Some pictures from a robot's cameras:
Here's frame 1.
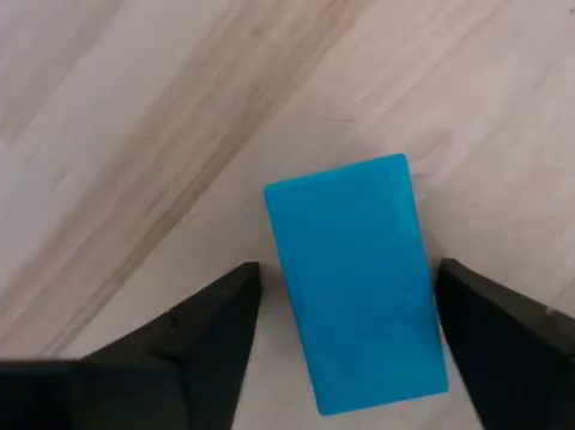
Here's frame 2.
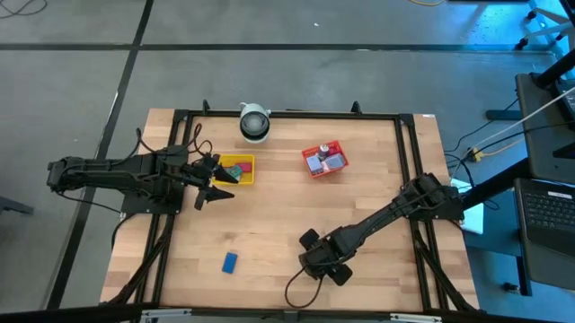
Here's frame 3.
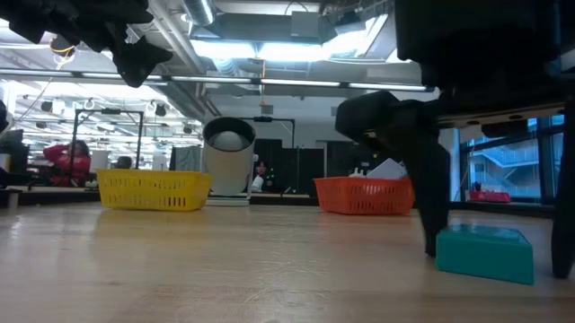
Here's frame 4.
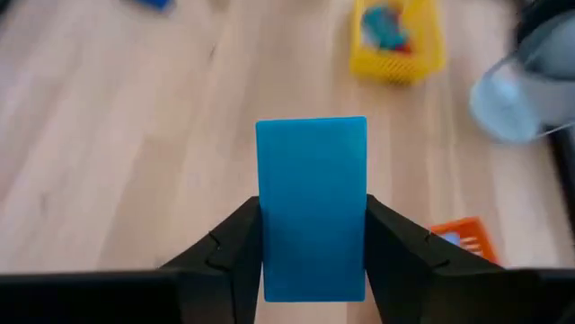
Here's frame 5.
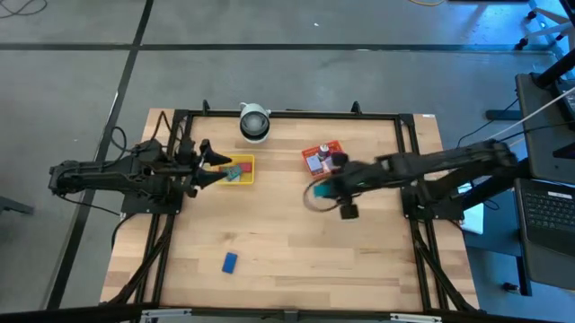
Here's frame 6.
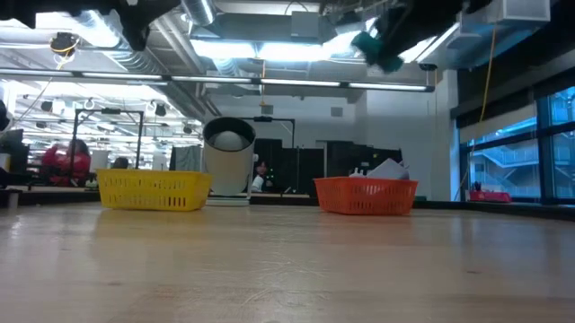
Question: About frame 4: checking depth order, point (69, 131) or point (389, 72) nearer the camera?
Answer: Point (69, 131)

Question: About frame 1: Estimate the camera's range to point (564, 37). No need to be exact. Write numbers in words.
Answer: Nine centimetres

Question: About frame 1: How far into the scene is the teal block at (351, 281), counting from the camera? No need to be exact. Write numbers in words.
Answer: Eight centimetres

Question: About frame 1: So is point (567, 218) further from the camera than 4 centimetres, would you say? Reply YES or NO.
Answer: YES

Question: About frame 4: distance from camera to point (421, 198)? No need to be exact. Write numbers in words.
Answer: Thirty-four centimetres

